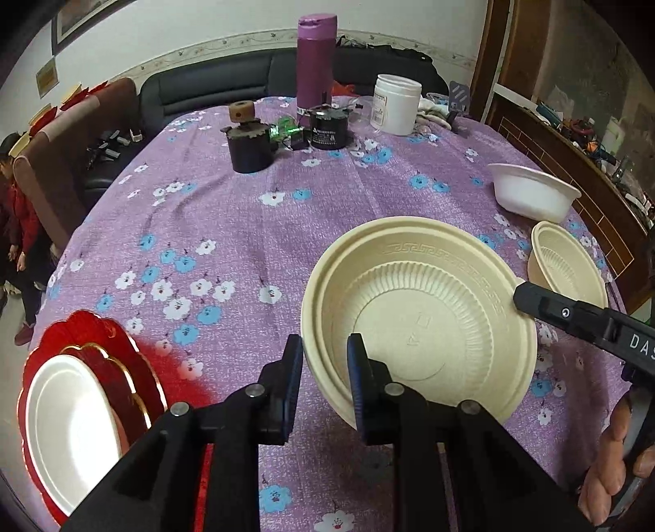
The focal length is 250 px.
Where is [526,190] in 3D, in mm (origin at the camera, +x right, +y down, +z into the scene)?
(239, -102, 217)

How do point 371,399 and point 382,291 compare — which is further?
point 382,291

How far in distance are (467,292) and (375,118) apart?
1.230ft

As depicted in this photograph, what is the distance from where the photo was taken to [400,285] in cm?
17.5

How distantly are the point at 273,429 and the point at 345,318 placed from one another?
99mm

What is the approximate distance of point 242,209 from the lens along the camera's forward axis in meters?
0.256

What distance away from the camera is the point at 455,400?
12.9 cm

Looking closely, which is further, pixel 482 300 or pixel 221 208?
pixel 221 208

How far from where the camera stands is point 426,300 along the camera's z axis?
0.171m

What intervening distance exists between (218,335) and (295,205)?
6.14 inches

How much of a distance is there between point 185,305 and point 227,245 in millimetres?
70

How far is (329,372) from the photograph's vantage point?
0.110 metres

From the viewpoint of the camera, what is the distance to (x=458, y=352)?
15.0 cm

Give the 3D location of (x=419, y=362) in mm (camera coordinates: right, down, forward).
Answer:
(61, 57, 149)

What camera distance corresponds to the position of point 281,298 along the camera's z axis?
7.83 inches

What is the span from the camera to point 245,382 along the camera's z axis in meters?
0.158

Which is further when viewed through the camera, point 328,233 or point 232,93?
point 232,93
